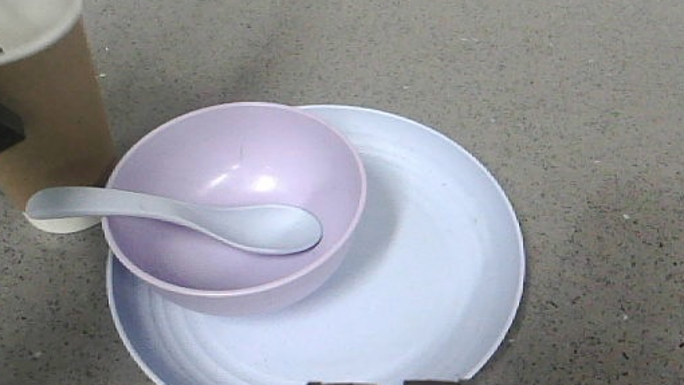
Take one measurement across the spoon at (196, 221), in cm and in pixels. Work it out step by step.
True size ~ 14.9 cm
Edges: (27, 206), (321, 233)
Size in the image = sqrt((321 - 27)**2 + (233 - 206)**2) = 295 px
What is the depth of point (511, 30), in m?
0.54
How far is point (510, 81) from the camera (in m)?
0.50
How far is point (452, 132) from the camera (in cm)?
46.3
